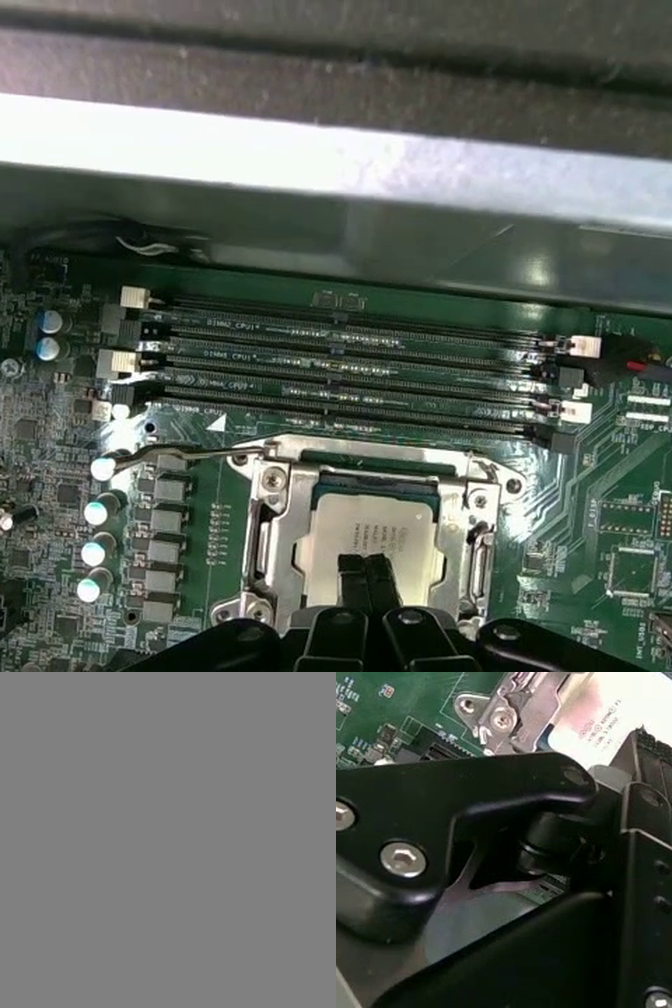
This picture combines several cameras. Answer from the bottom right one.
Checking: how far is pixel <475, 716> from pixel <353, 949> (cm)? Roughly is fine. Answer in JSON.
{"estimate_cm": 12}
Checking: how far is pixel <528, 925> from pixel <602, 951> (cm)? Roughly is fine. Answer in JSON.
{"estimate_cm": 1}
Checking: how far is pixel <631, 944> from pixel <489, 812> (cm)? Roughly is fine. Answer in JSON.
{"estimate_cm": 4}
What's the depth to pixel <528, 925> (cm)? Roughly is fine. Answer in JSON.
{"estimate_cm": 8}
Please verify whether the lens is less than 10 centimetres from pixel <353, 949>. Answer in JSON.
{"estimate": true}
